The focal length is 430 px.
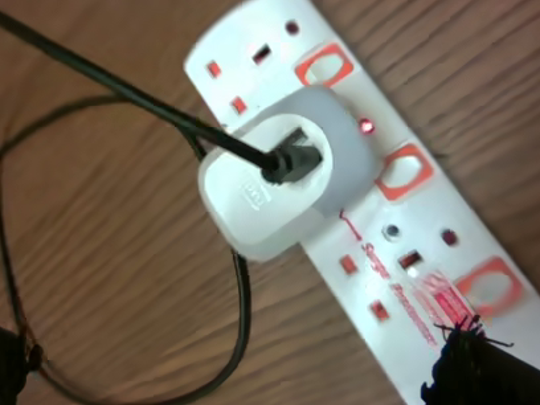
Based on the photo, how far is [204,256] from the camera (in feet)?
0.787

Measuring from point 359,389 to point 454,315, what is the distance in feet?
0.228

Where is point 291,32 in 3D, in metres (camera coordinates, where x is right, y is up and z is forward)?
(0.009, 0.075, 0.189)

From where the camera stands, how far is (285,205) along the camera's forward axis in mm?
160

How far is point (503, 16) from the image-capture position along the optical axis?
0.184 meters

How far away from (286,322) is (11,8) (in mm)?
278

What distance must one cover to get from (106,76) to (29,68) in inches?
7.92

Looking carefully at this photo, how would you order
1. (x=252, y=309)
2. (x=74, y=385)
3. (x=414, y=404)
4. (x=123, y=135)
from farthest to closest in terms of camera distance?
(x=74, y=385) → (x=123, y=135) → (x=252, y=309) → (x=414, y=404)

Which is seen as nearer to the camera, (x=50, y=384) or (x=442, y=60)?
(x=442, y=60)

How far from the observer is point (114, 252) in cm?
26.1

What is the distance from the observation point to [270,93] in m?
0.193

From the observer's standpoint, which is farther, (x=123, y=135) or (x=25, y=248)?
(x=25, y=248)

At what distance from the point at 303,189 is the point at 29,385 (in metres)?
0.268

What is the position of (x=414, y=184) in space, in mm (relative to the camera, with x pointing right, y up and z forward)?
(58, 7, 177)

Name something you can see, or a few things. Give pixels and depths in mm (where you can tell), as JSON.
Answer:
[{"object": "socket", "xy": [397, 242], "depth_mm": 178}, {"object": "white adapter", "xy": [270, 189]}]

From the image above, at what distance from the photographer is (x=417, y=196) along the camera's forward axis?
17.6 cm

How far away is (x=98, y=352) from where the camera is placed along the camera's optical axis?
271mm

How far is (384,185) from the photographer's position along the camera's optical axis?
0.588ft
